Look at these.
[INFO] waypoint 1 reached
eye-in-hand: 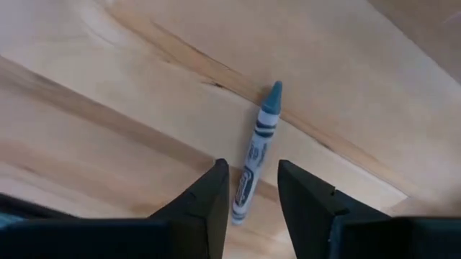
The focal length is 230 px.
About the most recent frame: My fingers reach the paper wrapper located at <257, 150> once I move 0.0cm to the left, 0.9cm up and 0.2cm forward.
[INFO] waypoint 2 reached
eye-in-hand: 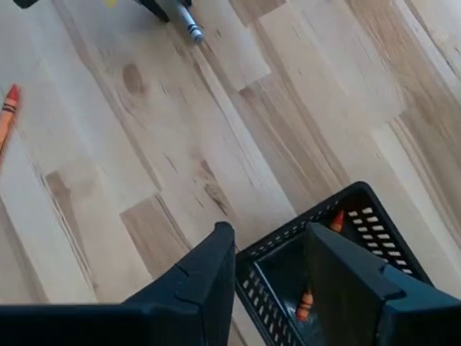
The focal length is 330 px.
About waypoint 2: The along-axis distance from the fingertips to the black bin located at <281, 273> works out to 12.6cm.
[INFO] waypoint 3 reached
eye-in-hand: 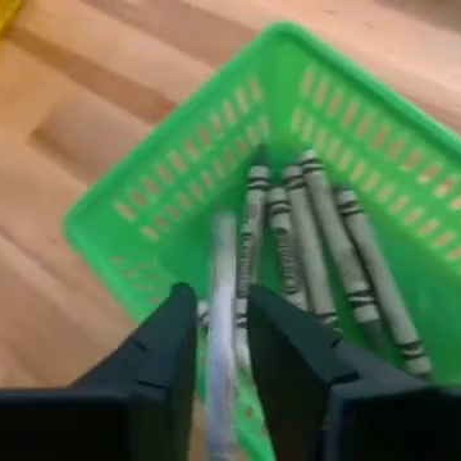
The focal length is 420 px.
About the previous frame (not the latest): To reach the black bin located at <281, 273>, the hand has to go right.
